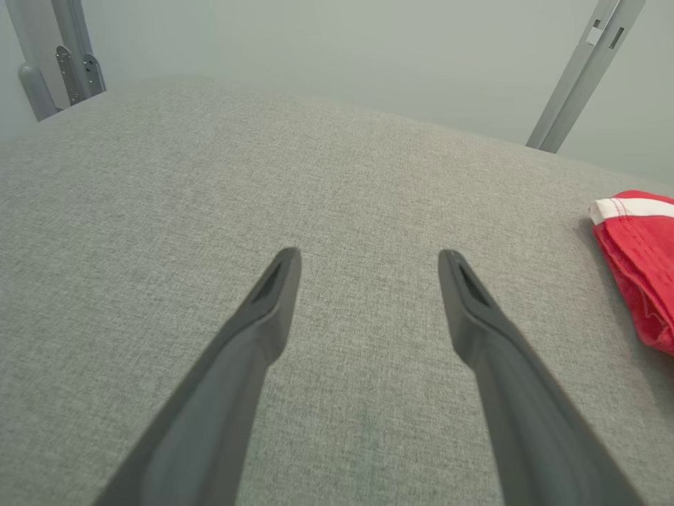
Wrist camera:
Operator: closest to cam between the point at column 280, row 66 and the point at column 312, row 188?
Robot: the point at column 312, row 188
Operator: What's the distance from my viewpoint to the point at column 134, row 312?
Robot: 17.4cm
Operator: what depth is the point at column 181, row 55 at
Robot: 71.1cm
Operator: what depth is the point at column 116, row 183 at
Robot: 23.8cm
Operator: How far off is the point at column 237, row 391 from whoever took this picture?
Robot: 6.8cm
